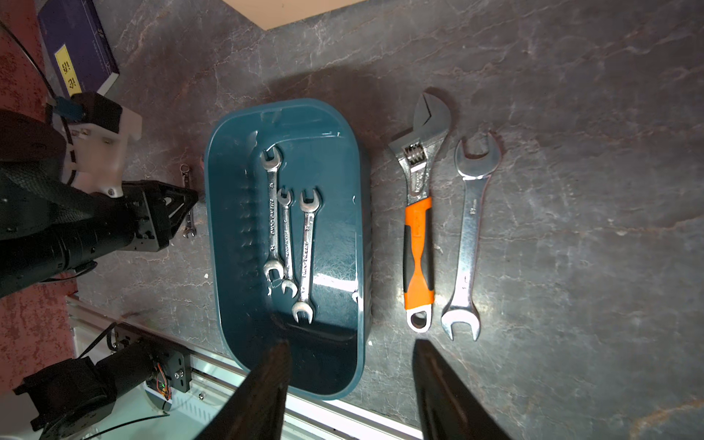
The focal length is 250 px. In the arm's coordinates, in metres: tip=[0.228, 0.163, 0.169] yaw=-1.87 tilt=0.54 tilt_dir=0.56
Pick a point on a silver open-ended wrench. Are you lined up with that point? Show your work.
Silver open-ended wrench: at (301, 307)
Where the gripper would land: (414, 257)
Offset right in the image ≈ -0.128 m
Offset up in the image ≈ -0.073 m
Image right, in the arm's axes = (cos(yaw), sin(yaw)) = (cos(-1.87), sin(-1.87)) = (-0.295, -0.956)
Image up, in the arm's axes = (-sin(yaw), cos(yaw)) = (0.956, -0.295)
Move = offset right × image right + offset up × image up = -0.128 × (-0.295, -0.956) + (-0.073) × (0.956, -0.295) = (-0.032, 0.144) m
Target = tip + move = (0.228, 0.163) + (-0.032, 0.144) = (0.196, 0.307) m
Distance to move = √((-0.032)² + 0.144²) = 0.148 m
Lined up (within 0.02 m)? 0.148 ≥ 0.02, so no
